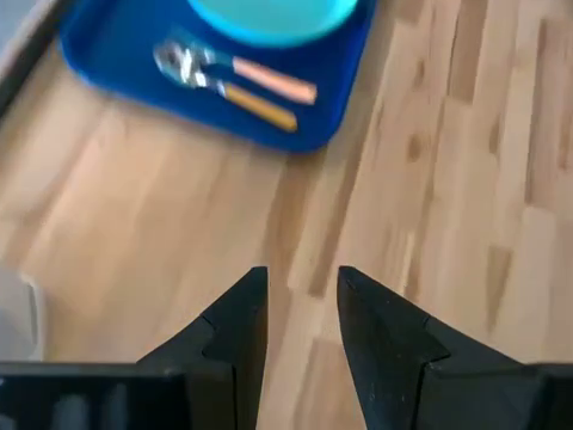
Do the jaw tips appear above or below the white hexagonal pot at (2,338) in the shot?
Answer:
above
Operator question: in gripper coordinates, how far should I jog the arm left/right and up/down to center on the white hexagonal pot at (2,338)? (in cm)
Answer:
left by 20.9 cm, down by 12.4 cm
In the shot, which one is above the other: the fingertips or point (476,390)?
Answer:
the fingertips
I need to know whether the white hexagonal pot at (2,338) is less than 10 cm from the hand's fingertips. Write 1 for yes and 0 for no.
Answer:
0
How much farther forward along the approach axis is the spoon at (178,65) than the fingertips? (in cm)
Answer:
approx. 41.6 cm
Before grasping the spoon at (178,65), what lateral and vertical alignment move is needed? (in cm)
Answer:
left by 12.8 cm, up by 7.1 cm
